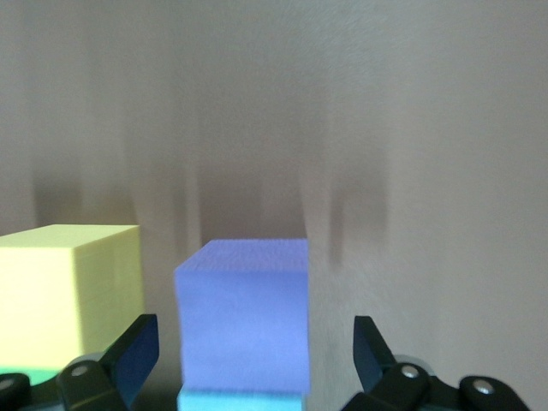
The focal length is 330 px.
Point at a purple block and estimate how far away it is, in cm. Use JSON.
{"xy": [242, 288], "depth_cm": 13.8}
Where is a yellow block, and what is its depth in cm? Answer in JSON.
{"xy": [71, 282], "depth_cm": 15.2}
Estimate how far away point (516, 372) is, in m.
0.197
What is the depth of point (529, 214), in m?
0.186
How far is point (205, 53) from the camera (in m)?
0.193
